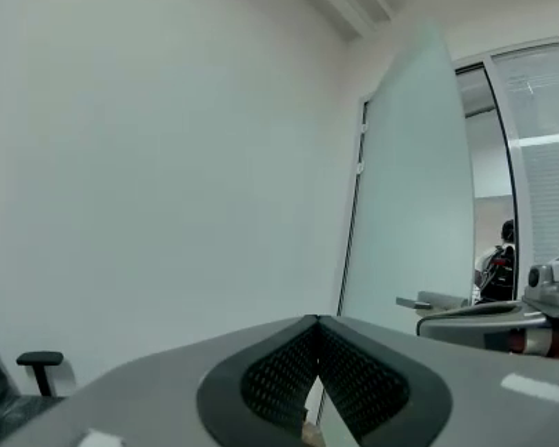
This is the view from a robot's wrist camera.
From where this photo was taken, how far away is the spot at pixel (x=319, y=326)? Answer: About 101 millimeters.
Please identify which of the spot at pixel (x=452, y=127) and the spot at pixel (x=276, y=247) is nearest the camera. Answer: Going with the spot at pixel (x=452, y=127).
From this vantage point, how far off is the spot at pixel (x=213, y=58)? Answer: The camera is 978 millimeters from the spot at pixel (x=213, y=58).
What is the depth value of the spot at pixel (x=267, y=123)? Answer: I'd say 1169 millimeters.
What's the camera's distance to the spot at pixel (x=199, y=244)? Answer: About 959 millimeters.
